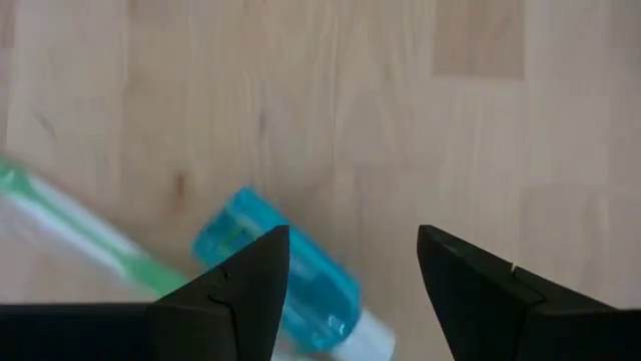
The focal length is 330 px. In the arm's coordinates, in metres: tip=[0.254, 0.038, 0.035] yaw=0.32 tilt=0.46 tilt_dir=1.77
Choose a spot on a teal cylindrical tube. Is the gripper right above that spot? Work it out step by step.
Teal cylindrical tube: pixel (318, 290)
Spot straight below the gripper: (340, 230)
Gap right in the image ≈ -0.011 m
Gap up in the image ≈ -0.023 m
Image right, in the arm's axes = (cos(yaw), sin(yaw)) = (cos(0.32), sin(0.32)) = (0.949, 0.315)
Image up, in the arm's axes = (-sin(yaw), cos(yaw)) = (-0.315, 0.949)
Move = gap right · image right + gap up · image up = -0.011 · (0.949, 0.315) + (-0.023) · (-0.315, 0.949) = (-0.003, -0.025) m
Target = tip + move = (0.254, 0.038) + (-0.003, -0.025) = (0.251, 0.013) m
Length of the move = √((-0.003)² + (-0.025)²) = 0.025 m
Lined up (within 0.02 m)? 0.025 ≥ 0.02, so no
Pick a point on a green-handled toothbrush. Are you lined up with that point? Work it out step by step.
Green-handled toothbrush: pixel (90, 236)
Spot straight below the gripper: (340, 230)
Gap right in the image ≈ -0.107 m
Gap up in the image ≈ -0.002 m
Image right, in the arm's axes = (cos(yaw), sin(yaw)) = (cos(0.32), sin(0.32)) = (0.949, 0.315)
Image up, in the arm's axes = (-sin(yaw), cos(yaw)) = (-0.315, 0.949)
Move = gap right · image right + gap up · image up = -0.107 · (0.949, 0.315) + (-0.002) · (-0.315, 0.949) = (-0.101, -0.036) m
Target = tip + move = (0.254, 0.038) + (-0.101, -0.036) = (0.153, 0.002) m
Length of the move = √((-0.101)² + (-0.036)²) = 0.107 m
Lined up (within 0.02 m)? 0.107 ≥ 0.02, so no
